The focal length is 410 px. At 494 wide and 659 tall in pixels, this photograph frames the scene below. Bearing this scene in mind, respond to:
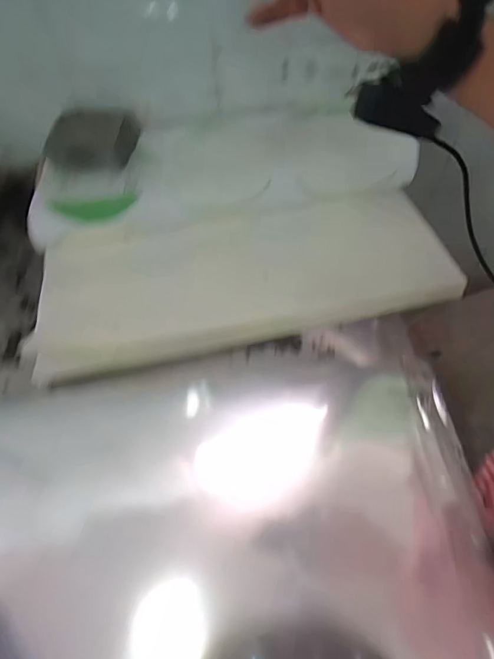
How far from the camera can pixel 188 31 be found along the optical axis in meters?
0.513

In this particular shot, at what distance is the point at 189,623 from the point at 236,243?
17.02 inches

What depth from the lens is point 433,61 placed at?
0.289 meters

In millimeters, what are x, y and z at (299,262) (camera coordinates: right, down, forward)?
(64, -82, 506)

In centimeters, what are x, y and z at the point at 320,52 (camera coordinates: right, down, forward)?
(9.6, -36.3, 54.3)

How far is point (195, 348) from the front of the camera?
17.98 inches

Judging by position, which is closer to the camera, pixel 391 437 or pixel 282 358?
pixel 282 358

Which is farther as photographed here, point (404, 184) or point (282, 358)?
point (404, 184)

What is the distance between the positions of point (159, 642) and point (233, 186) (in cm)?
51.5

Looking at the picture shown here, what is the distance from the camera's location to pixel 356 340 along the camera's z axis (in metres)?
0.468

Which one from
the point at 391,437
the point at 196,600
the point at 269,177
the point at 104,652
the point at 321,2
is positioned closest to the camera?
the point at 321,2

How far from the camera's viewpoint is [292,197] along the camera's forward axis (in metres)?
0.531

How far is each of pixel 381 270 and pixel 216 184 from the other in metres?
0.231

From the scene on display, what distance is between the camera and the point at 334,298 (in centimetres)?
48.1

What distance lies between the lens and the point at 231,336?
45.6 cm

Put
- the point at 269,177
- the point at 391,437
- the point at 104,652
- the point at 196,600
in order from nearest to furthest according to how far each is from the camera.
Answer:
the point at 104,652, the point at 196,600, the point at 269,177, the point at 391,437

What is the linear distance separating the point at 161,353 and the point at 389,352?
0.252m

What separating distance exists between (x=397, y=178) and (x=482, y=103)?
21.2 cm

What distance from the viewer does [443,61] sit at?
11.37 inches

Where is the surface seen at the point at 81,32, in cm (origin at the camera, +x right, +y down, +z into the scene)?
(-25.0, -44.9, 62.8)

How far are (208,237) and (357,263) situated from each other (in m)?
0.187

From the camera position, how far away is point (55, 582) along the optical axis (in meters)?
0.411
